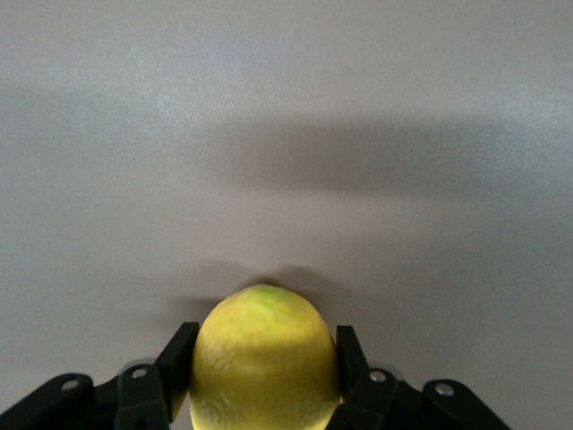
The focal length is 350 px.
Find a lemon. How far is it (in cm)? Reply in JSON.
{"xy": [265, 371], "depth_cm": 12.1}
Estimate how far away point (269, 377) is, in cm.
12.0
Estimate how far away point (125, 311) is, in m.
0.170
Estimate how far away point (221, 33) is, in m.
0.139
